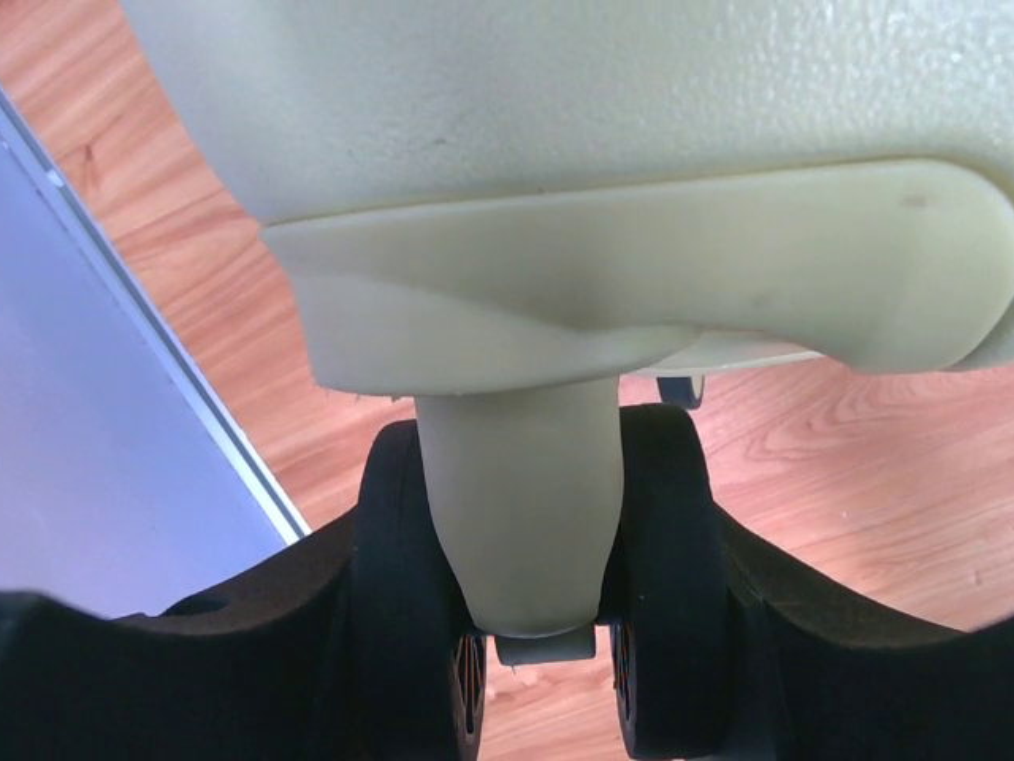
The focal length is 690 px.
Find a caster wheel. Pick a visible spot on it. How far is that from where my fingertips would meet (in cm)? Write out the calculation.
Where the fingertips would meet: at (557, 473), depth ≈ 14.9 cm
Caster wheel: at (420, 649), depth ≈ 8.1 cm
Ahead = object depth − fingertip depth = 8.1 − 14.9 = -6.8 cm
Right of the fingertips ≈ -1.6 cm
Down from the fingertips ≈ 1.3 cm
Straight-line distance = √(ahead² + right² + down²) = √((-6.8)² + (-1.6)² + 1.3²) = 7.1 cm
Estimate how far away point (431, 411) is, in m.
0.081
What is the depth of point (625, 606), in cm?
8.7
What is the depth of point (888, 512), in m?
0.322
